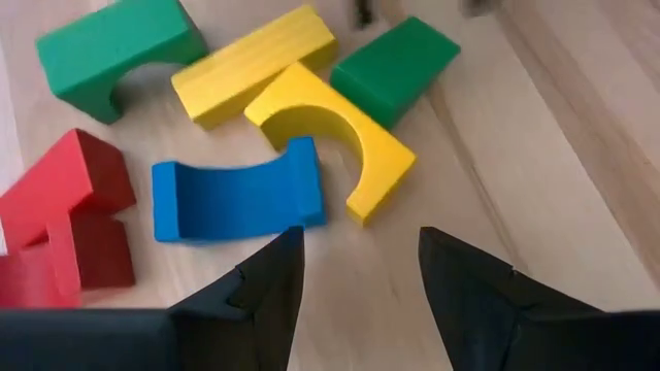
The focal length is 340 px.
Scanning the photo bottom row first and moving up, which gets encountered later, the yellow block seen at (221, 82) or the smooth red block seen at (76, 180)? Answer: The yellow block
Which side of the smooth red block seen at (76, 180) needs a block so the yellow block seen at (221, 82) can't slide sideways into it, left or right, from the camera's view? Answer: Right
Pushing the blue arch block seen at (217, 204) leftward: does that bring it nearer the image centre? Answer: No
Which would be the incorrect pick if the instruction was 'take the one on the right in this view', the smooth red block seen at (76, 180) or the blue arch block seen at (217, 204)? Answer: The smooth red block
